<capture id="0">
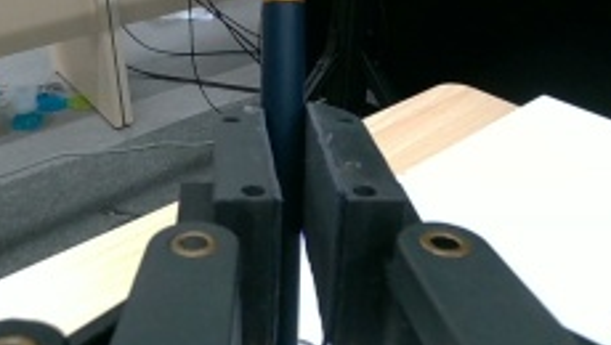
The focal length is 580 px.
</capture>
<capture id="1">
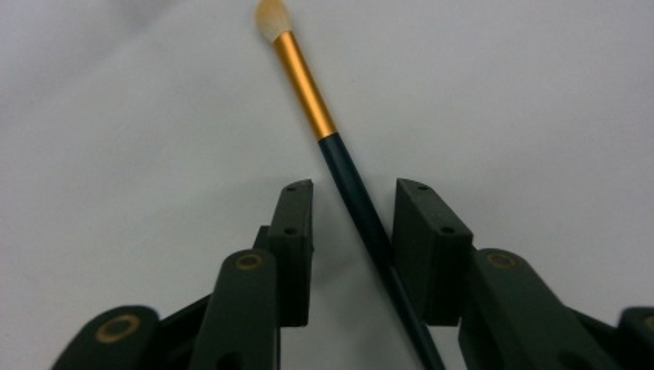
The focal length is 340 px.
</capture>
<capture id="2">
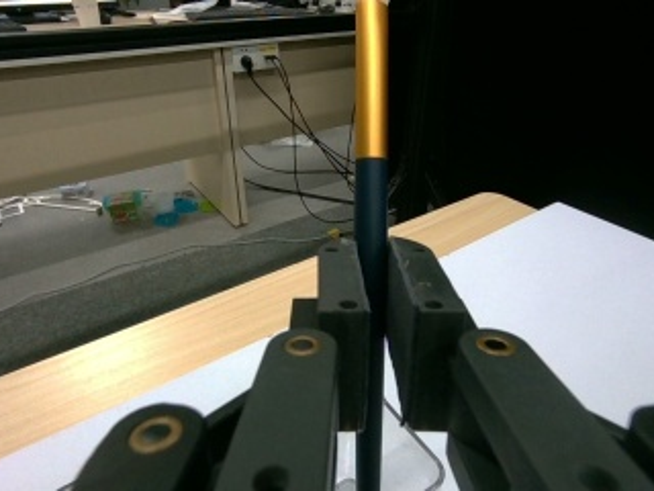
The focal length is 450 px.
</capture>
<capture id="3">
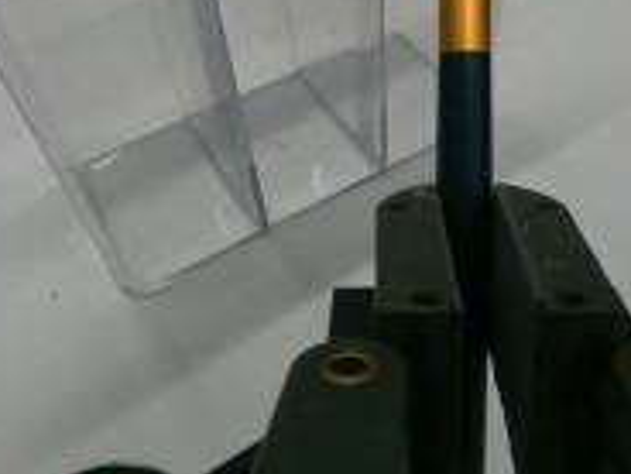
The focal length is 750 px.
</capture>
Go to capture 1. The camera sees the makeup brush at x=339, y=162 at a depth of 0.108 metres.
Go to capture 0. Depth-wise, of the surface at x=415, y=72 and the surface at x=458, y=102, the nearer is the surface at x=458, y=102.
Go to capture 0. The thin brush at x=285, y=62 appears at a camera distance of 0.108 metres.
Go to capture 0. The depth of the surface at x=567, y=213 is 0.417 metres.
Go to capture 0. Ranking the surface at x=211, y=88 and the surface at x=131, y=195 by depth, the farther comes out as the surface at x=211, y=88.
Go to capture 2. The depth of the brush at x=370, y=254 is 0.111 metres.
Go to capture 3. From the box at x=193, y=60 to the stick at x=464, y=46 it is 0.089 metres.
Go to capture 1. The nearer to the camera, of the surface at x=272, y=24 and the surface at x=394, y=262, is the surface at x=394, y=262.
